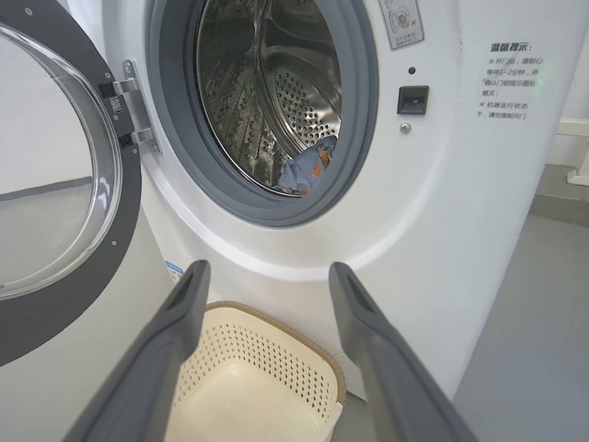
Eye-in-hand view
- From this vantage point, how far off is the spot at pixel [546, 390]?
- 47.4 centimetres
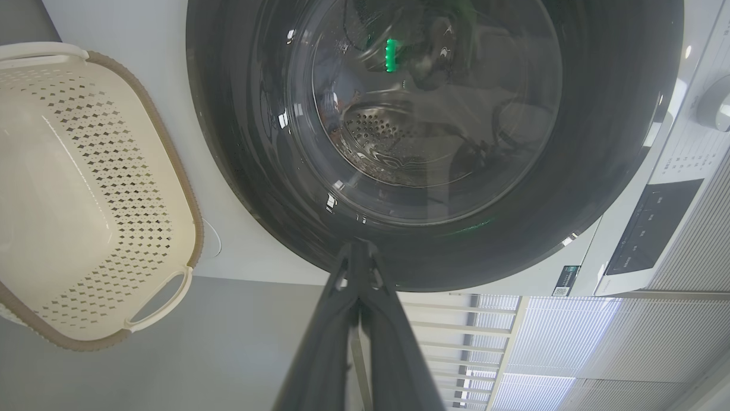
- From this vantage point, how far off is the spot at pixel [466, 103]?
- 30.5 centimetres
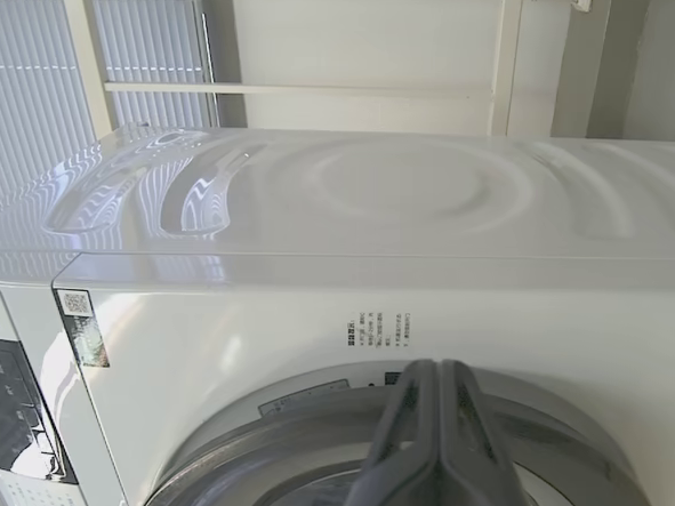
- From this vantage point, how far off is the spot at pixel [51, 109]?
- 118.7 centimetres
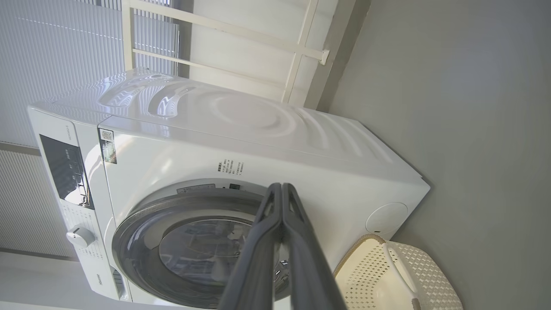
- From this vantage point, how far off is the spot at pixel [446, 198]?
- 43.5 centimetres
